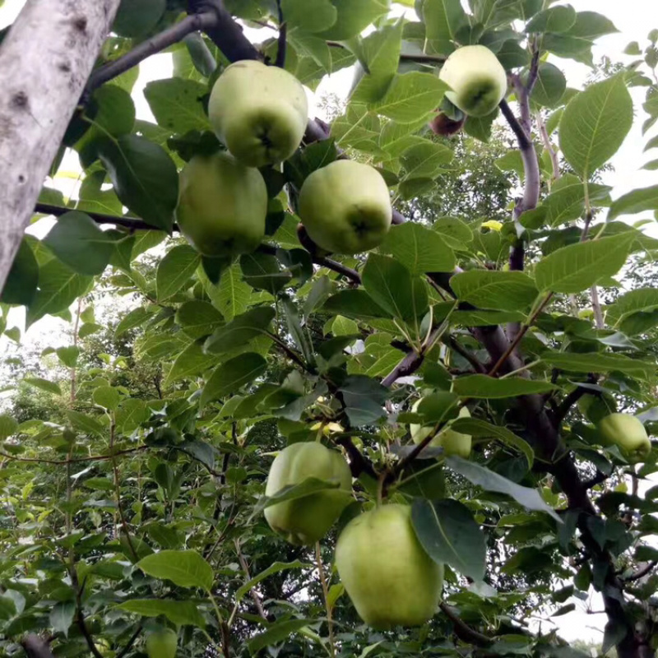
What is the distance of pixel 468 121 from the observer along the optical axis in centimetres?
118

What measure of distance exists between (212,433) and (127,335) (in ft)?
15.0

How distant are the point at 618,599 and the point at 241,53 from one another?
103cm

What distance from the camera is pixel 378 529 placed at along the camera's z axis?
0.64 metres

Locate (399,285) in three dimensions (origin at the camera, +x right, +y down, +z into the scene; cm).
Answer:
(8, -5, 73)

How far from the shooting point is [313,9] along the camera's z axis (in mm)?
658

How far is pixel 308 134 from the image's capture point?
0.81 m

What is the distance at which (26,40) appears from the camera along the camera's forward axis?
1.24 ft

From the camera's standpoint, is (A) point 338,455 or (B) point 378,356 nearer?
(A) point 338,455

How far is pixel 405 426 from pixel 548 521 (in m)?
0.33

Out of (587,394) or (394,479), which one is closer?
(394,479)

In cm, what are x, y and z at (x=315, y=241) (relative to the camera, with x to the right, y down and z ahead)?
(-2, -10, 71)

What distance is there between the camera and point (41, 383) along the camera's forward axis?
51.8 inches

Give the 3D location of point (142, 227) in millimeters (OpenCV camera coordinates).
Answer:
(-205, -112, 689)

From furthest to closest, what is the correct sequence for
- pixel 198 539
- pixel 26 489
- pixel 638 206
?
1. pixel 26 489
2. pixel 198 539
3. pixel 638 206

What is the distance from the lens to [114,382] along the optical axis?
2.49 metres

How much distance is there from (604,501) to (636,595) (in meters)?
0.17

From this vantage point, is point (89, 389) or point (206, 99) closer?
point (206, 99)

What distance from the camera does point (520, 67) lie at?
1.11m

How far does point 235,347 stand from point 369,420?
0.22 m

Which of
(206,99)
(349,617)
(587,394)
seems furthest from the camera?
(349,617)

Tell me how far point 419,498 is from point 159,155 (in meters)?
0.44

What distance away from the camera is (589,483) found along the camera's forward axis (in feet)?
3.49
